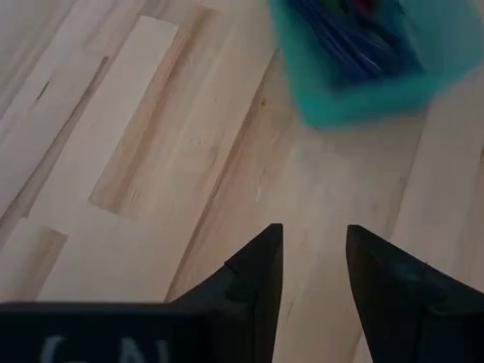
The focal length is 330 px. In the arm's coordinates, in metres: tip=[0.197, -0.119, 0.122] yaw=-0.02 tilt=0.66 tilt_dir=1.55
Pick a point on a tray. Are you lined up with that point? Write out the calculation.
Tray: pixel (377, 55)
Where the gripper would land if it went straight down: (303, 267)
Error right in the picture ≈ 0.065 m
Error up in the picture ≈ 0.171 m
Picture right, in the arm's axes = (cos(yaw), sin(yaw)) = (cos(-0.02), sin(-0.02)) = (1.000, -0.020)
Picture up, in the arm's axes = (-sin(yaw), cos(yaw)) = (0.020, 1.000)
Move = error right × picture right + error up × picture up = 0.065 × (1.000, -0.020) + 0.171 × (0.020, 1.000) = (0.068, 0.170) m
Goal = tip + move = (0.197, -0.119) + (0.068, 0.170) = (0.265, 0.051) m
Distance to move = √(0.068² + 0.170²) = 0.183 m
Lined up (within 0.02 m)? 0.183 ≥ 0.02, so no
